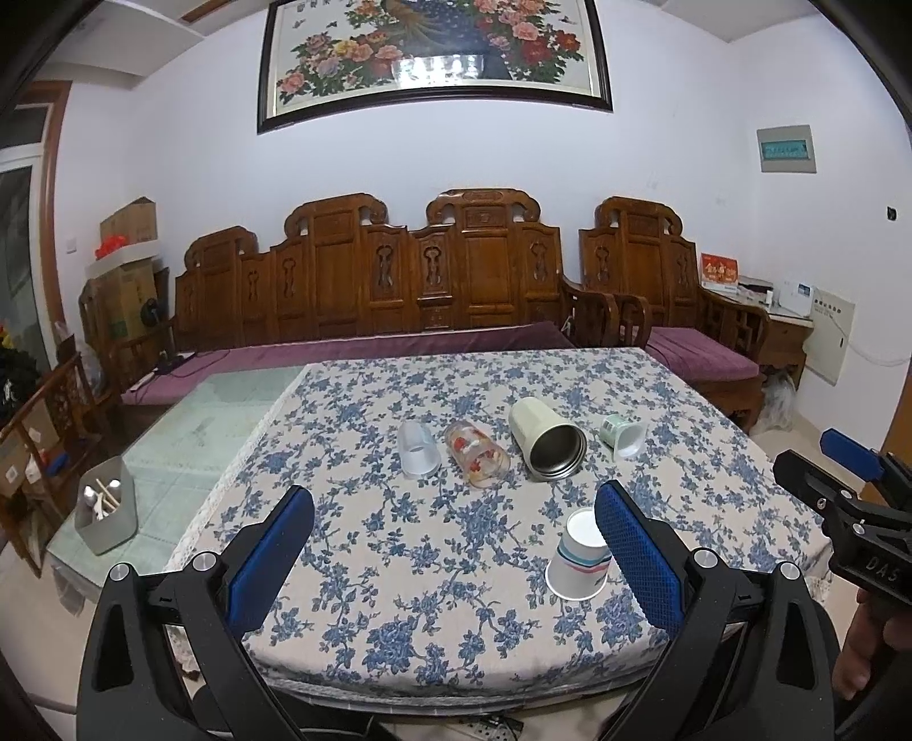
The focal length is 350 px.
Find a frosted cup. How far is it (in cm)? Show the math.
Position in the image: (418, 449)
Edges: (419, 422), (419, 479)
Size in pixels = 479 - 422 = 57 px
Actual size ≈ 8.7 cm
Depth = focal length * actual size / size in pixels = 350 * 8.7 / 57 = 53.4 cm
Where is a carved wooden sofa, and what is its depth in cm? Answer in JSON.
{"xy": [399, 285], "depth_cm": 154.5}
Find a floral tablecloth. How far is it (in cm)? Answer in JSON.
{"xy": [399, 547], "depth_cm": 38.8}
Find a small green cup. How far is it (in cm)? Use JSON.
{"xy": [625, 436], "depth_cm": 50.4}
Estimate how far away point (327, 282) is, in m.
1.536
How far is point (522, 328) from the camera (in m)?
1.513
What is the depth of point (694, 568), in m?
0.062
